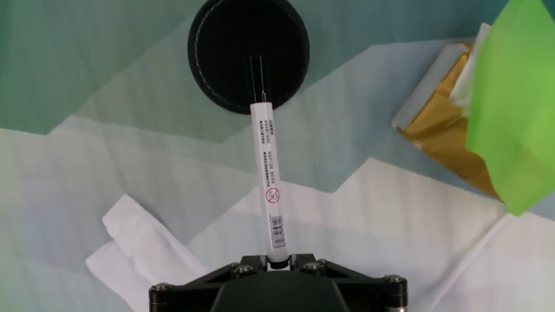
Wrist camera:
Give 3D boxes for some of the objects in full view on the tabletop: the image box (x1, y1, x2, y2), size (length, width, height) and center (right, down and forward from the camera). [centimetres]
1. white tissue: [449, 23, 491, 116], [7.6, 1.8, 6.0], [16.2, -7.9, 34.3] cm

